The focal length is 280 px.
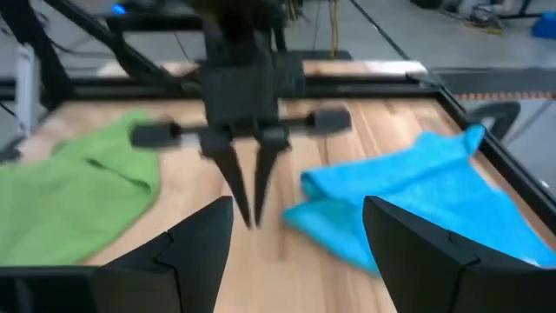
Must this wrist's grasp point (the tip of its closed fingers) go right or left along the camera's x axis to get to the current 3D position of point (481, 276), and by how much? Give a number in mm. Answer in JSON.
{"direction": "right", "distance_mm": 29}

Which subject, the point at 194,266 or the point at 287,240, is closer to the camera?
the point at 194,266

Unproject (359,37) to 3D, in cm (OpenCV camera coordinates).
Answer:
(86.9, -127.6, 297.7)

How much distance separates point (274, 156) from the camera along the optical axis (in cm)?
24.0

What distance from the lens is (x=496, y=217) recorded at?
32.3 cm

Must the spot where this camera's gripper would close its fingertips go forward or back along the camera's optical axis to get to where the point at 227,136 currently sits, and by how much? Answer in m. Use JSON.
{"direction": "forward", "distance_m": 0.126}

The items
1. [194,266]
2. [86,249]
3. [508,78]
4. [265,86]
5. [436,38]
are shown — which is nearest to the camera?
[194,266]

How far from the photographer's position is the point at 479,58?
8.456 feet

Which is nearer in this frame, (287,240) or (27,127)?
(287,240)

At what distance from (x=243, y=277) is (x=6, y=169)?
11.98 inches

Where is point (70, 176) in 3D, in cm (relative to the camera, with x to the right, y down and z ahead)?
(-24.5, 2.3, 33.0)

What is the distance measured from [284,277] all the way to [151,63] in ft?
1.39

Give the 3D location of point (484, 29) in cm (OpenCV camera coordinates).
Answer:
(240.4, -149.5, 323.1)

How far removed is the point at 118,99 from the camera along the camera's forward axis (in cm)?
53.5

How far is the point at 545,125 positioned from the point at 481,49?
121.2cm

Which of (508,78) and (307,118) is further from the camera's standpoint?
(508,78)

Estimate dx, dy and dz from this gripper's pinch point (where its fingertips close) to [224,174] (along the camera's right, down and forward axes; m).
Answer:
(-0.056, -0.004, 0.133)

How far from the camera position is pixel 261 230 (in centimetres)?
32.3

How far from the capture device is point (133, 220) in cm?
32.9

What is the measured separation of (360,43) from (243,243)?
2.99m

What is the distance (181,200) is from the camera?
356mm

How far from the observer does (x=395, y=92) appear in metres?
0.54

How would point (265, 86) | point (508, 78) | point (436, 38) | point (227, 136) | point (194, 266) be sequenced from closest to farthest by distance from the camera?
point (194, 266), point (265, 86), point (227, 136), point (508, 78), point (436, 38)

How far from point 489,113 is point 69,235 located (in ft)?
1.98

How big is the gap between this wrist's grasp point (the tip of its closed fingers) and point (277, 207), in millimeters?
242

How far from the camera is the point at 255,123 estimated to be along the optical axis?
233mm

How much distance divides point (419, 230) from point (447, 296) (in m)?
0.02
